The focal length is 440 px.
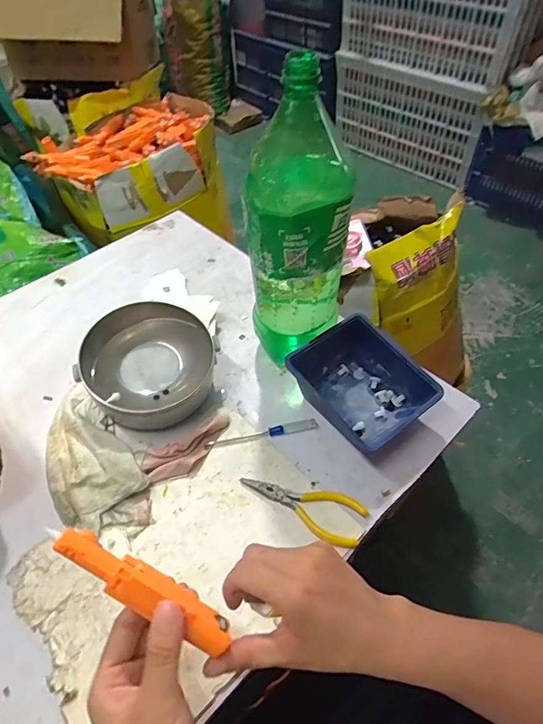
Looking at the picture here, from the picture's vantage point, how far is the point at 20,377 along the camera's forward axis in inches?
22.09

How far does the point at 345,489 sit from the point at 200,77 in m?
2.25

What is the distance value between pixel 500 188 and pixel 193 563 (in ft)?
5.45

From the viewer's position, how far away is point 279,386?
1.776ft

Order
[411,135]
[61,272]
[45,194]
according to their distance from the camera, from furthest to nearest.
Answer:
[411,135], [45,194], [61,272]

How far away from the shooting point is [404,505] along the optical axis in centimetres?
107.4

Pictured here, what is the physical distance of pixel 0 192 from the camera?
35.96 inches

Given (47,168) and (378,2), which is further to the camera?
(378,2)

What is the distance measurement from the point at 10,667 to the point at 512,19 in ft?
5.84

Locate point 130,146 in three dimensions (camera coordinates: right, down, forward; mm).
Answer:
(-286, -438, 896)

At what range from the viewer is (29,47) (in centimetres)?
92.5

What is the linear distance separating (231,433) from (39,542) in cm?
21.5

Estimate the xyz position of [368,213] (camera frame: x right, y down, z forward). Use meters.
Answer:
(0.183, -0.279, 0.831)

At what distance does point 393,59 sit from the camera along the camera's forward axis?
1633mm

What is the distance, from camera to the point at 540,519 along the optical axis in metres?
1.06

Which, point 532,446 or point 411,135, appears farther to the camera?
point 411,135

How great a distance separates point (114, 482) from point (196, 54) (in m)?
2.18

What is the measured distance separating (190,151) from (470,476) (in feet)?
3.28

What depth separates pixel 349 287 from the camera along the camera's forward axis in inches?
25.79

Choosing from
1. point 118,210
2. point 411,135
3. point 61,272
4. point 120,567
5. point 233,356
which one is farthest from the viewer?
point 411,135

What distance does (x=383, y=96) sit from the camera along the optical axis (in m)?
1.76

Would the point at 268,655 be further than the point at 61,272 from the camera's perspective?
No

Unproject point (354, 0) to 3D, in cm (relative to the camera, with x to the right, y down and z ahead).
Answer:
(30.1, -131.1, 160.1)
